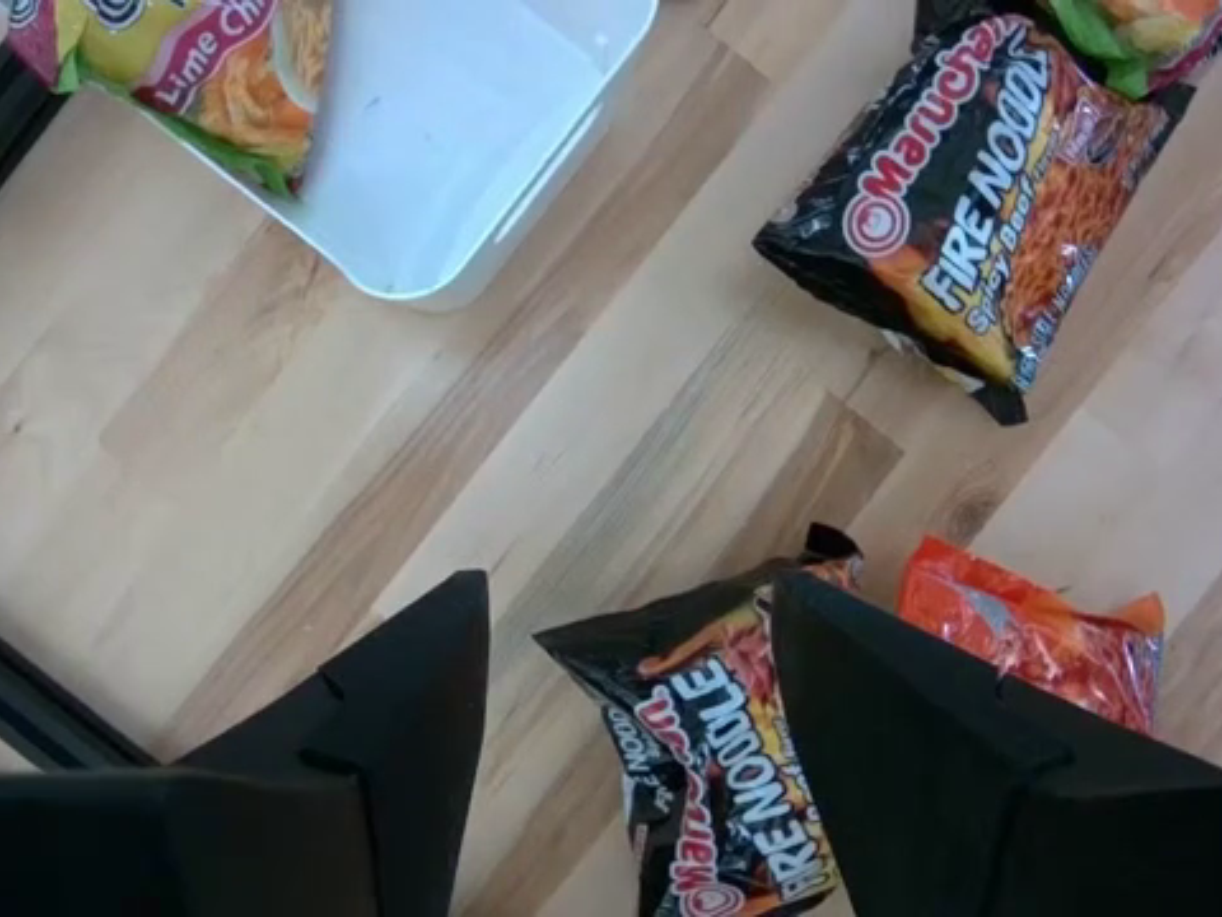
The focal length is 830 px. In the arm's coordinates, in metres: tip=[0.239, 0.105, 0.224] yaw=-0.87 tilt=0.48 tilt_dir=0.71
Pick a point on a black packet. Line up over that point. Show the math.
Black packet: pixel (724, 762)
Where the gripper would land: (586, 590)
Error right in the picture: about 0.045 m
Error up in the picture: about -0.057 m
Picture right, in the arm's axes = (cos(yaw), sin(yaw)) = (cos(-0.87), sin(-0.87)) = (0.645, -0.764)
Picture up, in the arm's axes = (-sin(yaw), cos(yaw)) = (0.764, 0.645)
Move = error right * picture right + error up * picture up = 0.045 * (0.645, -0.764) + (-0.057) * (0.764, 0.645) = (-0.015, -0.071) m
New position = tip + move = (0.239, 0.105) + (-0.015, -0.071) = (0.224, 0.034) m
Distance to move = sqrt((-0.015)^2 + (-0.071)^2) = 0.073 m
Lined up before moving (within 0.02 m)? 0.073 >= 0.02, so no
